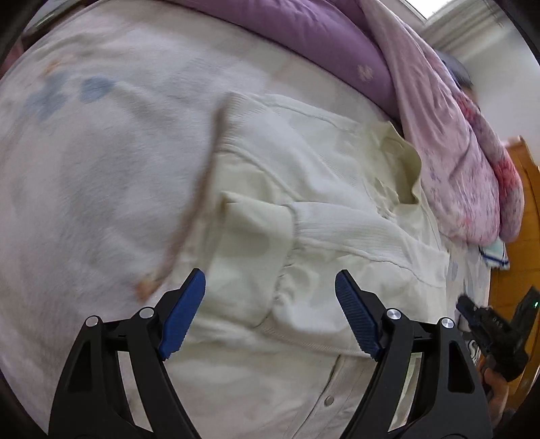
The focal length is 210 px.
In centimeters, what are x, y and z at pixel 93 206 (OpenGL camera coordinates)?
(-17.7, 1.1, -15.1)

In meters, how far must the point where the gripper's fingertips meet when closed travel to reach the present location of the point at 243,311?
0.069

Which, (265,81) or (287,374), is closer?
(287,374)

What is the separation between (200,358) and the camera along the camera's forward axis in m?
0.173

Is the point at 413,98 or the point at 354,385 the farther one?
the point at 413,98

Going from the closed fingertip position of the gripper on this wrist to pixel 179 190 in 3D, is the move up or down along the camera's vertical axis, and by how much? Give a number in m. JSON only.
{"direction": "up", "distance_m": 0.063}

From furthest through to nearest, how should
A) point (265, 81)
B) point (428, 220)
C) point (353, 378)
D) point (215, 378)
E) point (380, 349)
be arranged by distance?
point (428, 220), point (265, 81), point (353, 378), point (215, 378), point (380, 349)

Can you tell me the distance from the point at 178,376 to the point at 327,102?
0.459 meters

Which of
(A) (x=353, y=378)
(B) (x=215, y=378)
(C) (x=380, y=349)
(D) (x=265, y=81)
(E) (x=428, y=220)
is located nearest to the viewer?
(C) (x=380, y=349)

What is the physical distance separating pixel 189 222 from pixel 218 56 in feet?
0.909

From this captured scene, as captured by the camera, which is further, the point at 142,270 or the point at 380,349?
the point at 142,270

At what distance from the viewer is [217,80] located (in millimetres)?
246

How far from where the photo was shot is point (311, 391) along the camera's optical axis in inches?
8.06

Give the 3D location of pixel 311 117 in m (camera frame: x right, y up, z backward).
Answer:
(0.064, 0.158, -0.295)

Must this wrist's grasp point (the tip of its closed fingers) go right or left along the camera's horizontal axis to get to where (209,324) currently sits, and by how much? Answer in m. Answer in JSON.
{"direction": "left", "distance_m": 0.056}

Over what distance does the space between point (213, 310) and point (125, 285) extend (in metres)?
0.096

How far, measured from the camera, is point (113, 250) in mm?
163

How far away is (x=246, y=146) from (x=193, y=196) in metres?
0.076

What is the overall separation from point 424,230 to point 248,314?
1.351 ft

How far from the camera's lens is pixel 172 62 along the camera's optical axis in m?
0.224

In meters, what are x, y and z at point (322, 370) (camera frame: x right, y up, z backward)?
(0.070, -0.204, -0.217)

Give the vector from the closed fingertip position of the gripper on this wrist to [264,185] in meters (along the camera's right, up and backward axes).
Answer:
(-0.006, 0.067, -0.079)

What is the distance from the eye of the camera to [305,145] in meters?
0.255

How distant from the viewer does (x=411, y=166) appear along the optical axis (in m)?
0.316

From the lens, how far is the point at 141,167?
0.186m

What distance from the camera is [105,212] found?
15.6cm

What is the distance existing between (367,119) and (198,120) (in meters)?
0.325
